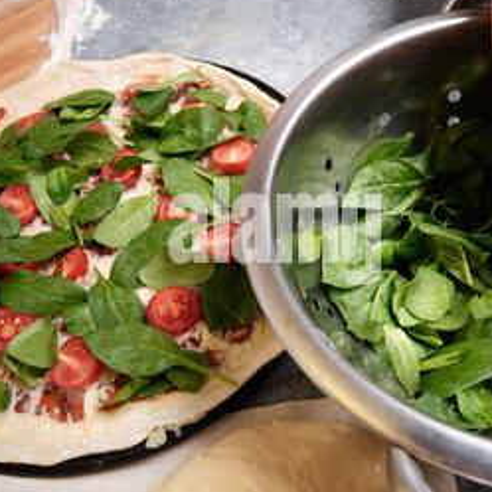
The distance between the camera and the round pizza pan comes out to 0.728m.
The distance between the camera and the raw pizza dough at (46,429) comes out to 0.739m.
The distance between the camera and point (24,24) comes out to 0.935m.
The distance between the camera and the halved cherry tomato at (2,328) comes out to 0.768m.
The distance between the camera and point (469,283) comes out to 0.655m.
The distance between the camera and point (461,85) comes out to 0.676m.
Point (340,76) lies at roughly 0.639m from the camera.
